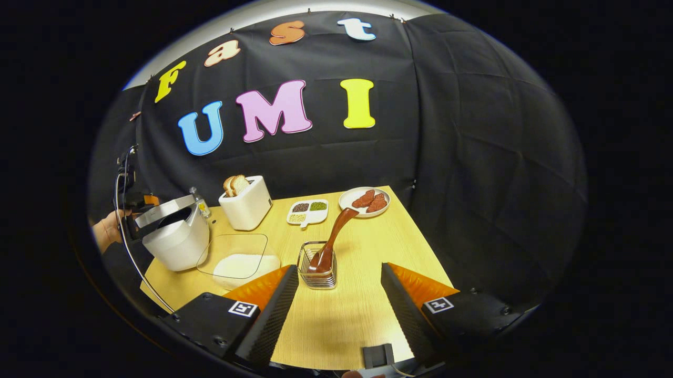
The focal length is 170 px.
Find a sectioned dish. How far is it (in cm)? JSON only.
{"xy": [306, 211], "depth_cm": 64.2}
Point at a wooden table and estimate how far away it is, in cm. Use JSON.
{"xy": [347, 314], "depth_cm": 26.0}
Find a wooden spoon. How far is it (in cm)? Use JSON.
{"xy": [332, 239], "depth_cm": 35.5}
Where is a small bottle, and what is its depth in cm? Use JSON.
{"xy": [199, 201], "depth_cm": 64.0}
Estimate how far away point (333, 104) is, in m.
0.69
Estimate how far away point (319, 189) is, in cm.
89.2
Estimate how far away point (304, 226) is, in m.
0.57
